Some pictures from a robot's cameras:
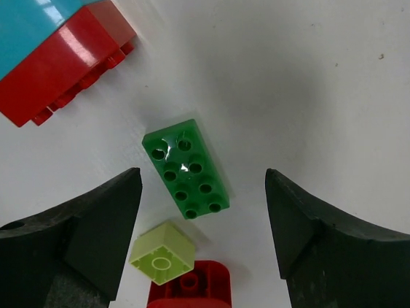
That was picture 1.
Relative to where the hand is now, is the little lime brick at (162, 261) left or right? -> left
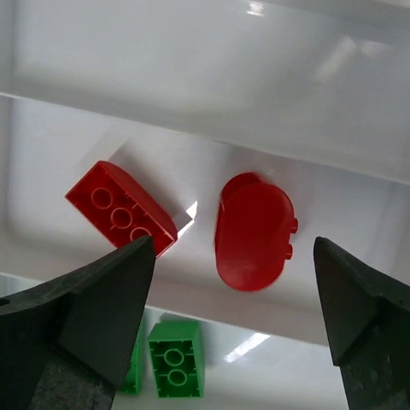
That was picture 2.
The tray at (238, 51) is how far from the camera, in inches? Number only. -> 7.5
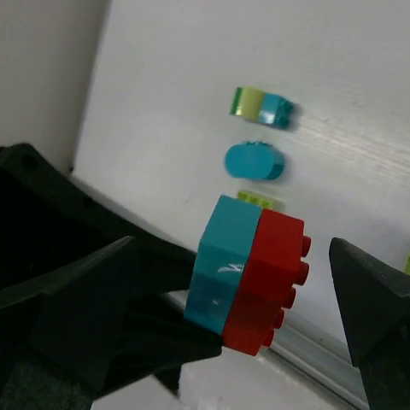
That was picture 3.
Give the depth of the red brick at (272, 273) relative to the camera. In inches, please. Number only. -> 5.3
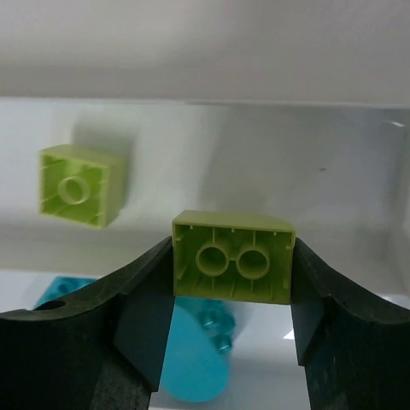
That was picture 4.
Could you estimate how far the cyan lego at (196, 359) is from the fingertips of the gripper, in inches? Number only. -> 2.5
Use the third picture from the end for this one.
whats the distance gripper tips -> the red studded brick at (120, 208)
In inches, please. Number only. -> 3.2
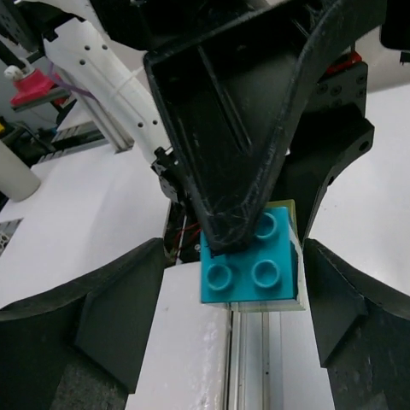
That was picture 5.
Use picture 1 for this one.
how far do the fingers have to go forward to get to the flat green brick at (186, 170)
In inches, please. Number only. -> 0.5
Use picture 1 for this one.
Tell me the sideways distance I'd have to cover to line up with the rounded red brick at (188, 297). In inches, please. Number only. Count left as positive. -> 0.4
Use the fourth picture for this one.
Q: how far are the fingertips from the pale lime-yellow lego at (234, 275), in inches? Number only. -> 0.6
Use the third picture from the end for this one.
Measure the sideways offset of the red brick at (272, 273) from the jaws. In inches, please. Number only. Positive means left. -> -0.7
